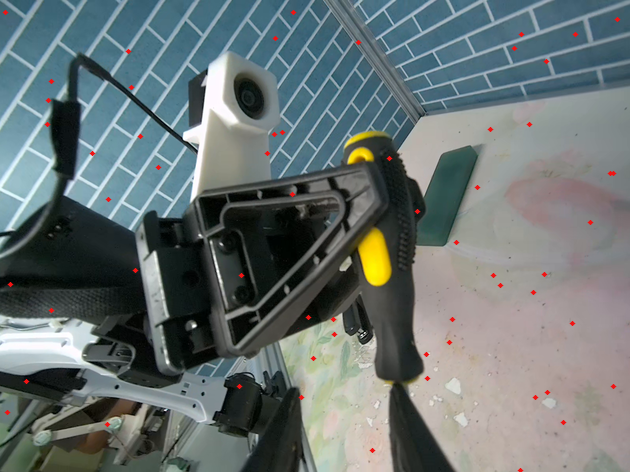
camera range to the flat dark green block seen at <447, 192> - 47 centimeters
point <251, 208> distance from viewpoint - 11 centimeters
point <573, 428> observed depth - 22 centimeters
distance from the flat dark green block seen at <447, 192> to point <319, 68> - 44 centimeters
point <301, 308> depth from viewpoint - 10 centimeters
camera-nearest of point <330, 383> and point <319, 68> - Point <330, 383>
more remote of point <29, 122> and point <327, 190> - Point <29, 122>
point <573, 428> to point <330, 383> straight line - 36 centimeters
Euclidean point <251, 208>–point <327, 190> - 3 centimeters
